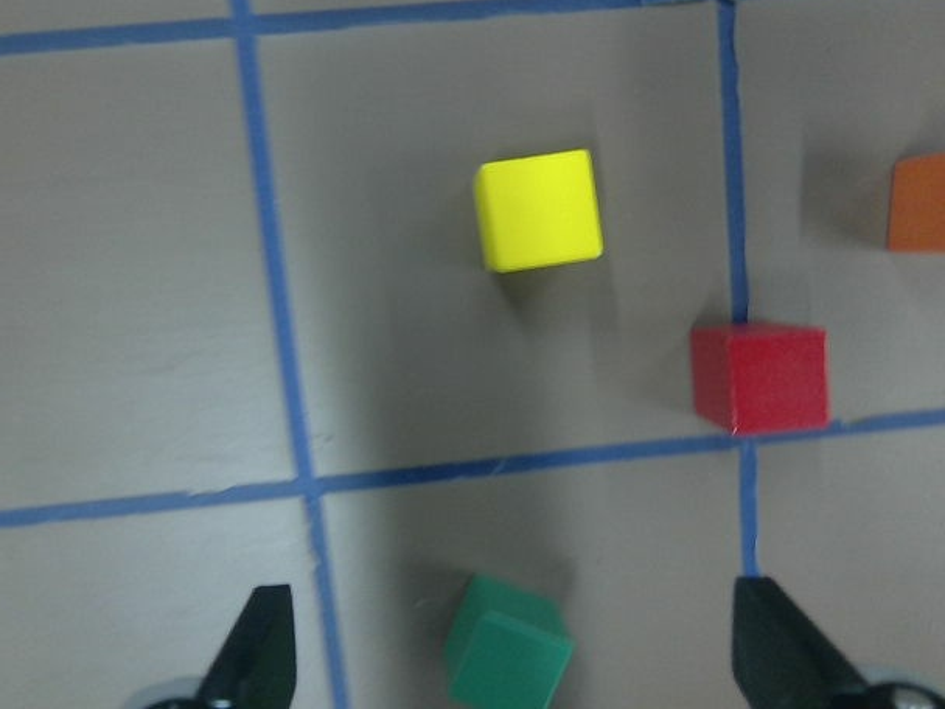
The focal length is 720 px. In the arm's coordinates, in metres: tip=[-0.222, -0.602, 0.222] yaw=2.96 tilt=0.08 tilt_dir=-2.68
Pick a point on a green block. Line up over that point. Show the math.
Green block: at (507, 650)
Where the gripper would land: (449, 419)
Gap right in the picture ~ 0.023 m
Gap up in the picture ~ -0.108 m
Picture right, in the arm's axes = (cos(yaw), sin(yaw)) = (cos(2.96), sin(2.96)) = (-0.984, 0.181)
Picture up, in the arm's axes = (-sin(yaw), cos(yaw)) = (-0.181, -0.984)
Move = gap right * picture right + gap up * picture up = 0.023 * (-0.984, 0.181) + (-0.108) * (-0.181, -0.984) = (-0.003, 0.110) m
New position = tip + move = (-0.222, -0.602) + (-0.003, 0.110) = (-0.225, -0.492) m
Length of the move = sqrt((-0.003)**2 + 0.110**2) = 0.110 m
Lined up before moving (within 0.02 m)? 0.110 >= 0.02, so no
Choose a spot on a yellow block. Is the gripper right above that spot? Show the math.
Yellow block: at (535, 202)
Where the gripper would land: (449, 419)
Gap right in the picture ~ 0.038 m
Gap up in the picture ~ 0.109 m
Picture right, in the arm's axes = (cos(yaw), sin(yaw)) = (cos(2.96), sin(2.96)) = (-0.984, 0.181)
Picture up, in the arm's axes = (-sin(yaw), cos(yaw)) = (-0.181, -0.984)
Move = gap right * picture right + gap up * picture up = 0.038 * (-0.984, 0.181) + 0.109 * (-0.181, -0.984) = (-0.057, -0.100) m
New position = tip + move = (-0.222, -0.602) + (-0.057, -0.100) = (-0.279, -0.702) m
Length of the move = sqrt((-0.057)**2 + (-0.100)**2) = 0.115 m
Lined up (within 0.02 m)? 0.115 >= 0.02, so no
